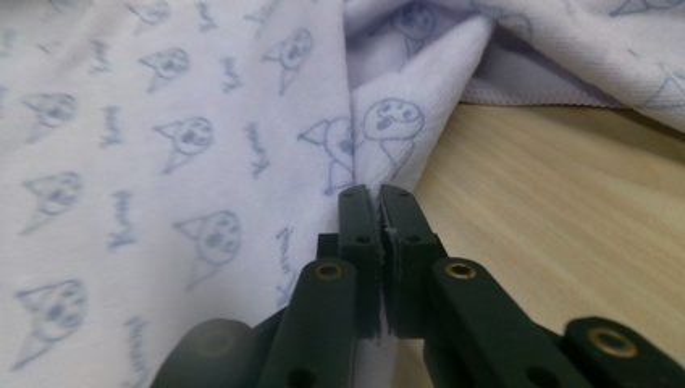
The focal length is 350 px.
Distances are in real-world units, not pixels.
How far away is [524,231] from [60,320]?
0.169 metres

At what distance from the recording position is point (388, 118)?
0.131 m

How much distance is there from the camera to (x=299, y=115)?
14.7cm

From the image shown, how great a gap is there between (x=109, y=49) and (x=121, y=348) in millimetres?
165

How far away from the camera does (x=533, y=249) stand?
0.124 m

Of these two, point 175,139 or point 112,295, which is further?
point 175,139

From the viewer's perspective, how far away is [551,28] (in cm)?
13.6

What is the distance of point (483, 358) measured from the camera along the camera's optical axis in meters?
0.053

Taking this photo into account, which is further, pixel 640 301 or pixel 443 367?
pixel 640 301

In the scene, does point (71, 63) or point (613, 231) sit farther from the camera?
point (71, 63)

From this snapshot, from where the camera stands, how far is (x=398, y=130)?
4.95 inches

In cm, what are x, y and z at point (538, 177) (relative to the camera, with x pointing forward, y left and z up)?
(13.6, -7.7, 0.6)

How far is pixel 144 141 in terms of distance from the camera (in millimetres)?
170

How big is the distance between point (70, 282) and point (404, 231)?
13.4cm

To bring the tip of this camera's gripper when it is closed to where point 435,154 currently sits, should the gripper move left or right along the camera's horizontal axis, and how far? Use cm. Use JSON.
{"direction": "right", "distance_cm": 3.0}

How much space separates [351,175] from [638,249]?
0.333ft

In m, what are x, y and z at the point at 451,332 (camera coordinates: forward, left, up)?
(0.064, -0.020, -0.025)

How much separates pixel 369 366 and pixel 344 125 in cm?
8.3

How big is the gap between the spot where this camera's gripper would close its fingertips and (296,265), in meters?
0.029

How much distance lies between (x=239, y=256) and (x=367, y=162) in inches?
2.24

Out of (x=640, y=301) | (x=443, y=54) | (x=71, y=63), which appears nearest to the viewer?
(x=640, y=301)

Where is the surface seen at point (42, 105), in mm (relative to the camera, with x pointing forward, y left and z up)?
(184, 158, 46)

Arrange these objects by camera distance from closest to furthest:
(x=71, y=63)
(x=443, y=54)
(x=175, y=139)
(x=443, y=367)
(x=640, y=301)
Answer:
(x=443, y=367) < (x=640, y=301) < (x=443, y=54) < (x=175, y=139) < (x=71, y=63)

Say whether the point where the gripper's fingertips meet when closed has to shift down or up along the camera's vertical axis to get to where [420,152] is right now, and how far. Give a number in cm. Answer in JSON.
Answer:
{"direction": "up", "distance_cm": 2.1}

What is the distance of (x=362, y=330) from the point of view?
8.0 cm

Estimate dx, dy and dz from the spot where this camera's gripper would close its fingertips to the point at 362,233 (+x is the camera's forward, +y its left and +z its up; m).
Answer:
(-0.028, 0.004, -0.003)

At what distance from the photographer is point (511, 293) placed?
0.119 meters
